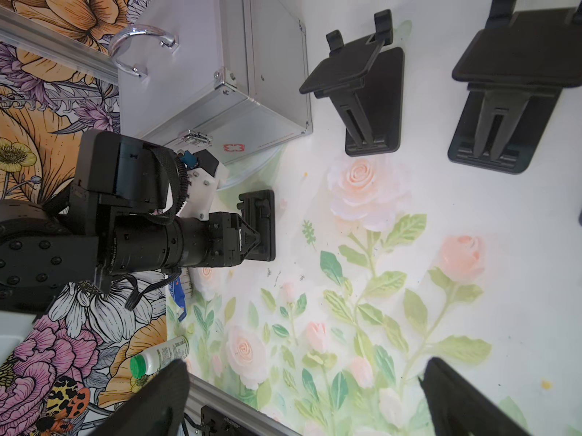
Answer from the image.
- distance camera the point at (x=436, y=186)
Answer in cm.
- 27.2 cm
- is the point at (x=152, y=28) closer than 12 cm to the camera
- No
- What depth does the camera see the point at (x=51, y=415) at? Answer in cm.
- 51.2 cm
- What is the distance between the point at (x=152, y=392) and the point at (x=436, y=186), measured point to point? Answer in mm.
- 299 mm
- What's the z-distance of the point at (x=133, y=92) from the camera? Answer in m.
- 0.367 m
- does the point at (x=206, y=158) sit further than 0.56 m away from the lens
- No
